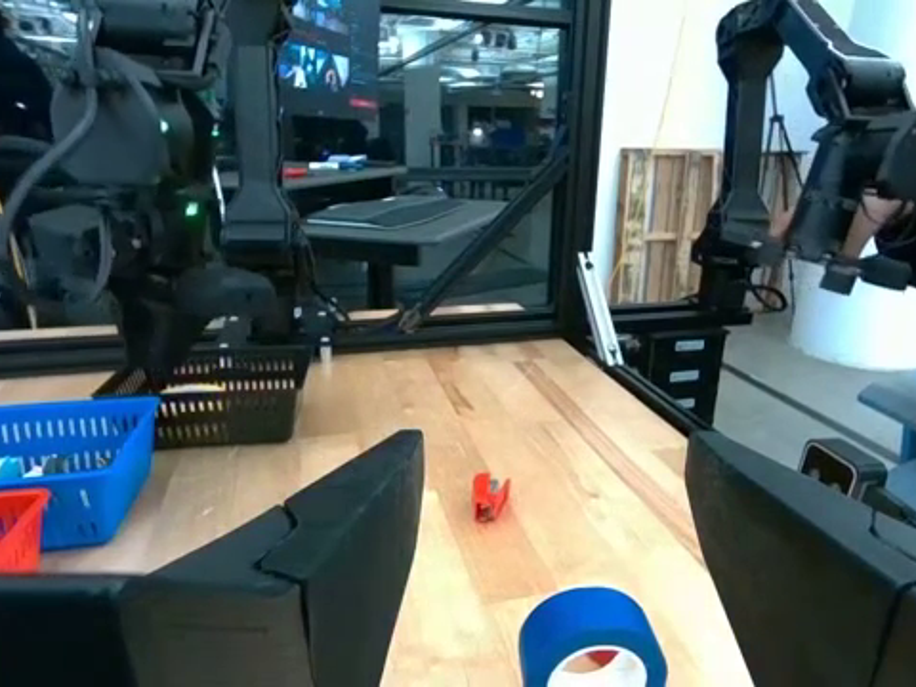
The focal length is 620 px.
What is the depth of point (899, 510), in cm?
38.1
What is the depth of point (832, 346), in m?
3.307
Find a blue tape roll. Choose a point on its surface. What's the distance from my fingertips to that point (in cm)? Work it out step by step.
Where the fingertips would meet: pixel (553, 457), depth: about 11.0 cm
Blue tape roll: pixel (590, 619), depth: about 26.4 cm
Ahead = object depth - fingertip depth = 26.4 - 11.0 = 15.4 cm
Right of the fingertips: about 3.0 cm
Down from the fingertips: about 9.7 cm
Distance = sqrt(ahead^2 + right^2 + down^2) = sqrt(15.4^2 + 3.0^2 + 9.7^2) = 18.4 cm
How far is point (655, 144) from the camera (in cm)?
347.4
